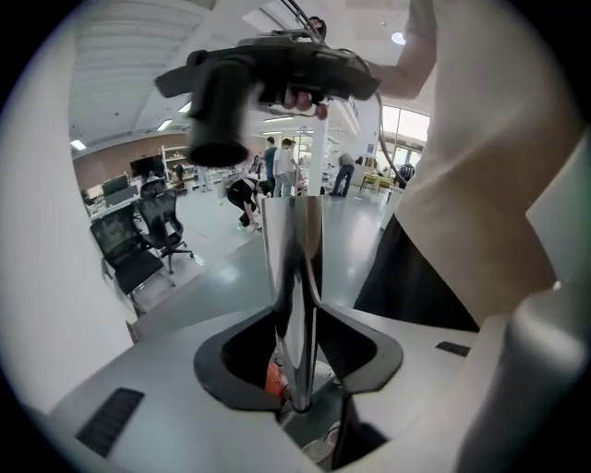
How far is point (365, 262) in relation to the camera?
5.868 feet

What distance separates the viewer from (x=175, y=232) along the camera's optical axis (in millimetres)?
1478

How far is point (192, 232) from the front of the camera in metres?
2.338

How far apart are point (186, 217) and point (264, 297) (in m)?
3.090

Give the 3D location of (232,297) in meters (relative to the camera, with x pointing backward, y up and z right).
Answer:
(-1.083, -0.498, -0.542)

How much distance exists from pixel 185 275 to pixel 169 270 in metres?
0.275

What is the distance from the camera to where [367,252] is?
197.6cm

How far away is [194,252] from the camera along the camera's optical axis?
187.3 cm

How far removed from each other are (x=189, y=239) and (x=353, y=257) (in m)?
2.720

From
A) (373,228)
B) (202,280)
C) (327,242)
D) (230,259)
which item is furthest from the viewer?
(373,228)

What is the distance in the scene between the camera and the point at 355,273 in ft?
5.312

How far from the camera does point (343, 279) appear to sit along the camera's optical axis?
1.541 metres

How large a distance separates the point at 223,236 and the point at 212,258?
1.852 feet

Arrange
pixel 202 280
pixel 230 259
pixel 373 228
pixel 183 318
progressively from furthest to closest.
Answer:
pixel 373 228
pixel 230 259
pixel 202 280
pixel 183 318

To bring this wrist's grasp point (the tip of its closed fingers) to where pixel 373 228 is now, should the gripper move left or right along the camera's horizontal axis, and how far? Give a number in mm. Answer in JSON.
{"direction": "right", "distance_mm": 1592}

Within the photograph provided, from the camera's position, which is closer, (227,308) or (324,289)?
(227,308)

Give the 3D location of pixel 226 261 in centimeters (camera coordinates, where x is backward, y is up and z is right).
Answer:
(-147.7, -26.2, -78.2)

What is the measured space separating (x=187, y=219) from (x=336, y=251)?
326.9 cm

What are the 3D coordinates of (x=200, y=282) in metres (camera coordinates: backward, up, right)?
(-1.168, -0.420, -0.917)

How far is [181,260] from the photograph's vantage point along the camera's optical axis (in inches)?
66.43

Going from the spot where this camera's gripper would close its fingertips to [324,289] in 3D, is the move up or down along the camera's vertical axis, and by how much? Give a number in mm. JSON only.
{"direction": "down", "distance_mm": 490}

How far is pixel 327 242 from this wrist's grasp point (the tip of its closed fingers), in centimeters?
209.7

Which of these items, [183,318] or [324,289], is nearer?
[183,318]

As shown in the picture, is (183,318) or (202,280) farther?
(202,280)

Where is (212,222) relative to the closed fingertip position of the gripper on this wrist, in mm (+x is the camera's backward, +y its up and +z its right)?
(-2595, 408, -1769)

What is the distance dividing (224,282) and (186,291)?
0.371 m

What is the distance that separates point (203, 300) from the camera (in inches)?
39.45
